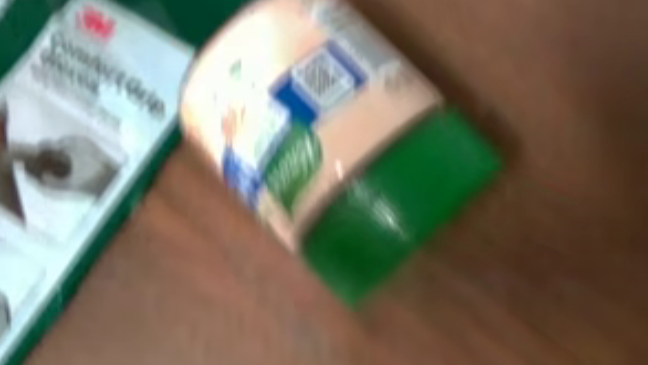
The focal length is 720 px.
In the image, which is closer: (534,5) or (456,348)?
(456,348)

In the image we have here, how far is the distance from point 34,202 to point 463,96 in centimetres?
16.1

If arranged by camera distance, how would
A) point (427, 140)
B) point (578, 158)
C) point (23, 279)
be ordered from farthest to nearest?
point (578, 158), point (23, 279), point (427, 140)

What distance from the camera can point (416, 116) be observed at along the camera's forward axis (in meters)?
0.203

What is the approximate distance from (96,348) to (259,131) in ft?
0.338

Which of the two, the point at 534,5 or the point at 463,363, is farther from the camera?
the point at 534,5

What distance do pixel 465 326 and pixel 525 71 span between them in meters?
0.099

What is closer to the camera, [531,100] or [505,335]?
[505,335]

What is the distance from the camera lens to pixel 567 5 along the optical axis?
0.934 ft

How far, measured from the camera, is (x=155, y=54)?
267 mm

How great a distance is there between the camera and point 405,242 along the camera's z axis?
195 mm

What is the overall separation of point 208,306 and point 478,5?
0.155 meters

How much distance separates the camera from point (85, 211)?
24.7 cm

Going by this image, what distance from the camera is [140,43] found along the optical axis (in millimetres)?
267

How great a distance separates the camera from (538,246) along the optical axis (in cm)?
25.8

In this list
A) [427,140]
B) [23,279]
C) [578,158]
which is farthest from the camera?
[578,158]

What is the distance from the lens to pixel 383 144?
198 mm

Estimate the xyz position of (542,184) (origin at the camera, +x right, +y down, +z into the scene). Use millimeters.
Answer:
(79, 0, 264)

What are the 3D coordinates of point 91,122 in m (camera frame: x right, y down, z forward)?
(-0.084, -0.022, 0.255)

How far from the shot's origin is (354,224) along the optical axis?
0.196 meters

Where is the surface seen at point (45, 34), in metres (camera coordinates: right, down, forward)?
(-0.106, -0.056, 0.264)

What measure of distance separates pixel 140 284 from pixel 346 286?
0.281 feet

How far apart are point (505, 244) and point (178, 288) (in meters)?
0.116
